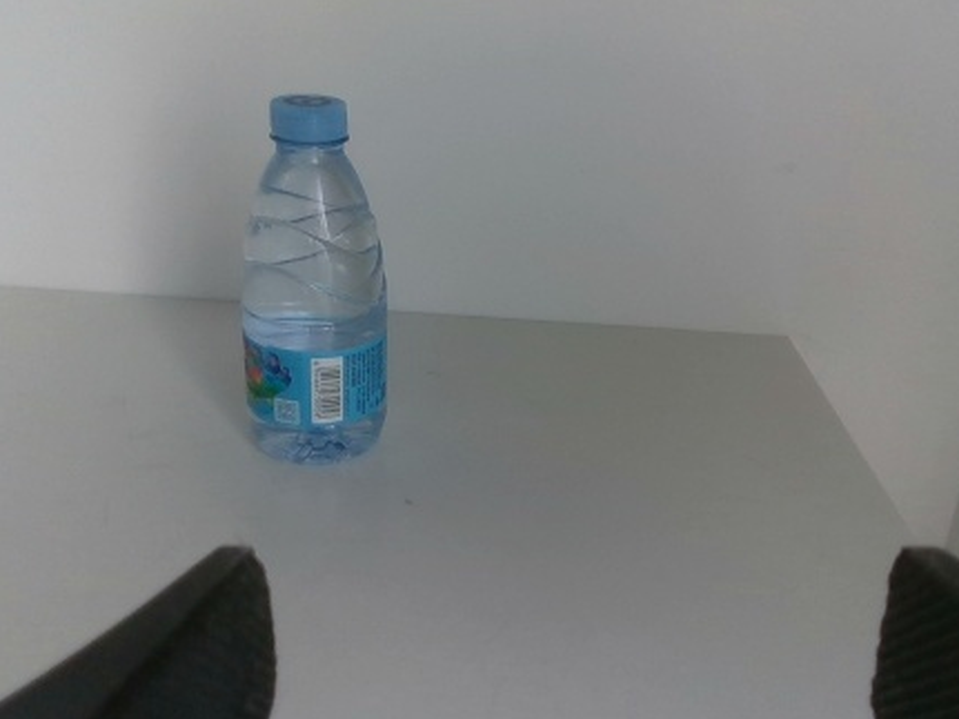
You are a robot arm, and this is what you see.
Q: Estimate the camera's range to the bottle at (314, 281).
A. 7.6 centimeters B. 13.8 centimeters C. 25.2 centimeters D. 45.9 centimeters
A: D
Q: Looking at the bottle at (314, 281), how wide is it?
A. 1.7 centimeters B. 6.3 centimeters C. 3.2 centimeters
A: B
